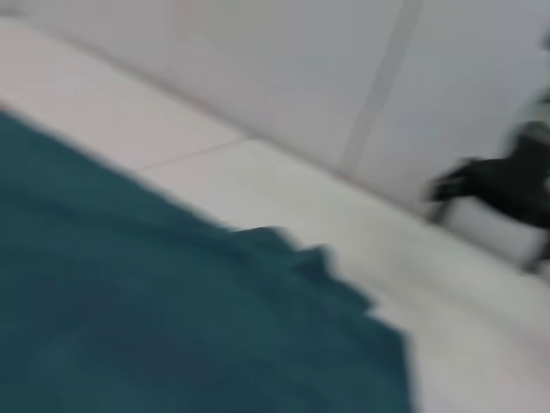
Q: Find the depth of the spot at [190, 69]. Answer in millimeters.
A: 980 mm
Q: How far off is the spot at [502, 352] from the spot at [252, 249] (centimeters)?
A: 30.5 cm
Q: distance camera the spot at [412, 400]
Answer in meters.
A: 0.460 m
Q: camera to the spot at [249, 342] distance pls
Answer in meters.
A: 0.447 m
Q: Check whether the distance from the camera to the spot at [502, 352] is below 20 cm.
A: no
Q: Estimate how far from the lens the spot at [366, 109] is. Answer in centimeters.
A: 88.3 cm
